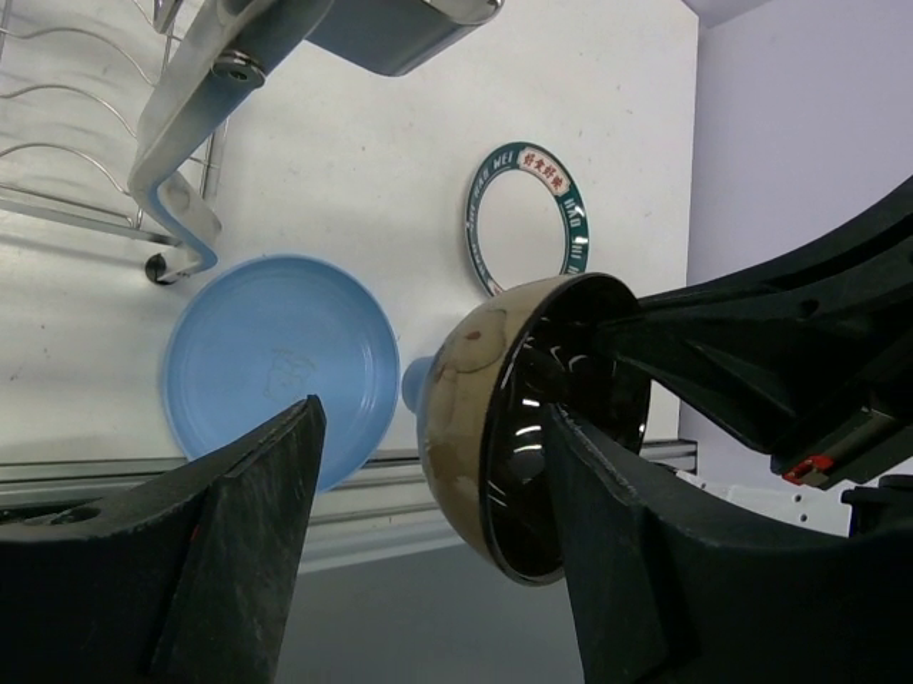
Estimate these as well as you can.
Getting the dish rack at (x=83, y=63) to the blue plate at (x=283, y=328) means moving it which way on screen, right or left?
Right.
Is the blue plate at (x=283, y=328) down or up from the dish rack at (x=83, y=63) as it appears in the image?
Down.
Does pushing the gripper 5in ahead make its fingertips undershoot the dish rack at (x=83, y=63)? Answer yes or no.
Yes.
